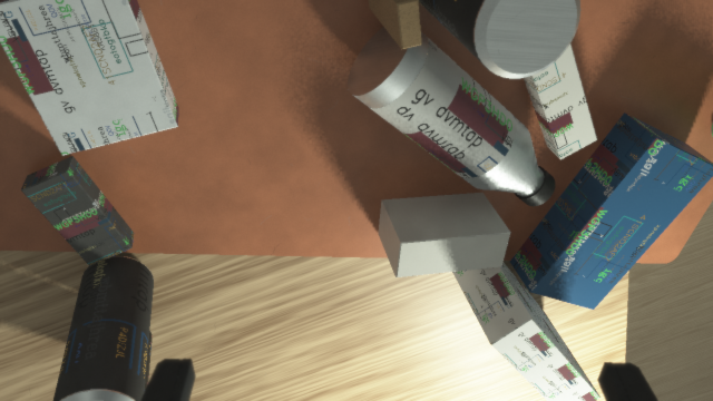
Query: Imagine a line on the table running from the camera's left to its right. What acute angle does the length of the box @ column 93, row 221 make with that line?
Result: 70 deg.
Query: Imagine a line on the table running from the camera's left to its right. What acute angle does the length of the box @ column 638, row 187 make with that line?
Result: 62 deg.
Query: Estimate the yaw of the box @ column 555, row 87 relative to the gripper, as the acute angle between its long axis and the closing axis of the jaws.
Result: 62 deg.
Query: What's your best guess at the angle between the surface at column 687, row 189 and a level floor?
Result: 0 deg.
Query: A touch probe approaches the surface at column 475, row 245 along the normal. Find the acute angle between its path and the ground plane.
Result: 90 deg.
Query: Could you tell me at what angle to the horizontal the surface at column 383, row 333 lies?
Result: 0 deg.
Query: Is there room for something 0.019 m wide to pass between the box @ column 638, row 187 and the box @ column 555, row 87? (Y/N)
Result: Y.
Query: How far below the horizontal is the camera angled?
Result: 53 deg.
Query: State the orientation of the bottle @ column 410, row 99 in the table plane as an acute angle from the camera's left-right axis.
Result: 42 deg.
